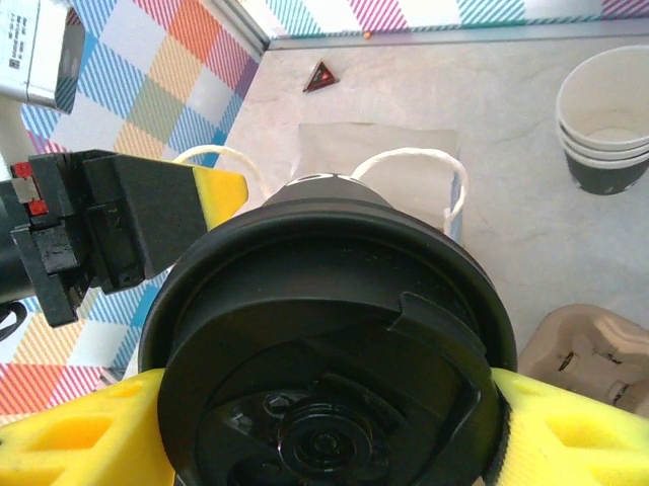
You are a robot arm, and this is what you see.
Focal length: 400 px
Nearer to camera: point (349, 66), or point (504, 452)?
A. point (349, 66)
B. point (504, 452)
Answer: B.
What's the distance from my viewpoint to point (434, 428)?
A. 13.8 centimeters
B. 7.6 centimeters
Answer: B.
Which is the far one, point (301, 310) or point (286, 32)?
A. point (286, 32)
B. point (301, 310)
Answer: A.
how far away is point (345, 79) from the camera in this shot
A. 21.5 centimeters
B. 117.4 centimeters
C. 66.7 centimeters
D. 37.9 centimeters
Answer: C.
I'd like the distance from the camera to point (346, 343).
A. 6.9 centimeters
B. 3.5 centimeters
Answer: A.
Length of the straight line joining point (345, 79) and point (349, 66)?
A. 4.6 centimeters
B. 8.4 centimeters
C. 2.6 centimeters
Answer: C.
